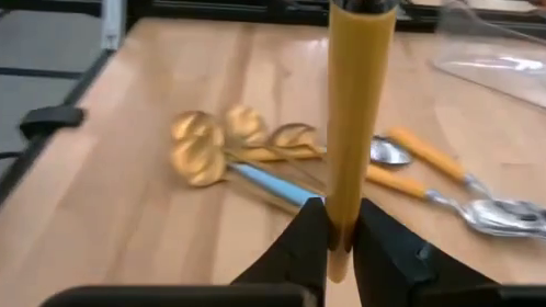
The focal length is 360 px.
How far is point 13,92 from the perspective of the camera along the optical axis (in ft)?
5.830

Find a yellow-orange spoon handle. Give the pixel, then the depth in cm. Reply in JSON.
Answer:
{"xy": [345, 116], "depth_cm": 6.5}

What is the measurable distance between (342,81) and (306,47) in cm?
49.6

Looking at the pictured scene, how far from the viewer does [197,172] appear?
12.77 inches

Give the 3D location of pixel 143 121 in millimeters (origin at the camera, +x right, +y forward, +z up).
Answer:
(-141, 400, 36)

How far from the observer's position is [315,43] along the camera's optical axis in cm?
54.1

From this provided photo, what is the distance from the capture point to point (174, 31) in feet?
1.846

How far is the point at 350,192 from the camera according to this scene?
0.080 metres

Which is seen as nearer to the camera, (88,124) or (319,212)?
(319,212)

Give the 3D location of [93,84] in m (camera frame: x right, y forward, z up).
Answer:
(-0.218, 0.450, 0.084)

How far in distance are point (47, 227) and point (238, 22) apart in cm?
42.1

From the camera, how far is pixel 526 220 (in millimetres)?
279

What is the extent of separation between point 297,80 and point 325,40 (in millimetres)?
130

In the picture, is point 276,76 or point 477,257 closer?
point 477,257

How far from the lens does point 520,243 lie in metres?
0.285

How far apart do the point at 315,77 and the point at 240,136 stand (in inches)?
6.61

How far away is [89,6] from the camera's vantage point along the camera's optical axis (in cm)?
61.8

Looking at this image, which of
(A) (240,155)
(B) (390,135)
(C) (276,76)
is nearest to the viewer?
(A) (240,155)
